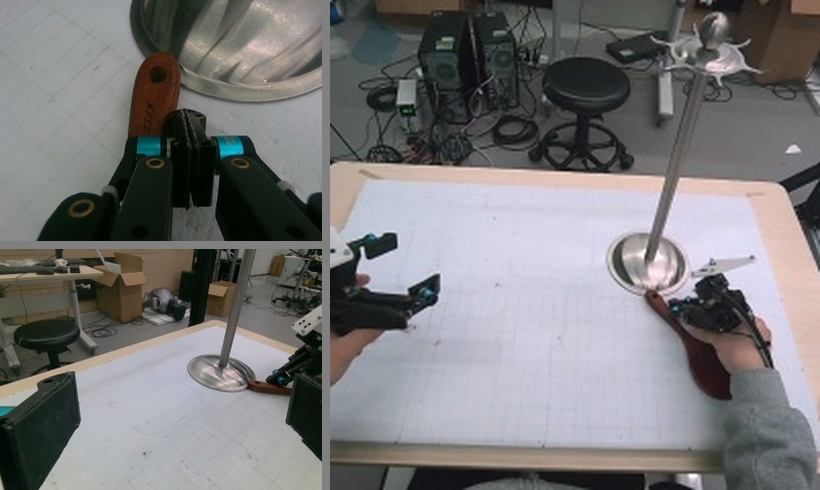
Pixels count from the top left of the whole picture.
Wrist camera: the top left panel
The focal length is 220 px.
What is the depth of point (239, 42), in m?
0.129
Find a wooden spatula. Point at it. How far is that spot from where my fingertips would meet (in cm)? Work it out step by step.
Where the fingertips would meet: pixel (178, 132), depth ~ 11.2 cm
Wooden spatula: pixel (151, 98), depth ~ 10.5 cm
Ahead = object depth - fingertip depth = 10.5 - 11.2 = -0.7 cm
Right of the fingertips ~ -1.3 cm
Down from the fingertips ~ -1.7 cm
Distance = sqrt(ahead**2 + right**2 + down**2) = sqrt((-0.7)**2 + (-1.3)**2 + (-1.7)**2) = 2.3 cm
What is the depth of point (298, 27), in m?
0.128
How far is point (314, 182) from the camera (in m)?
0.099
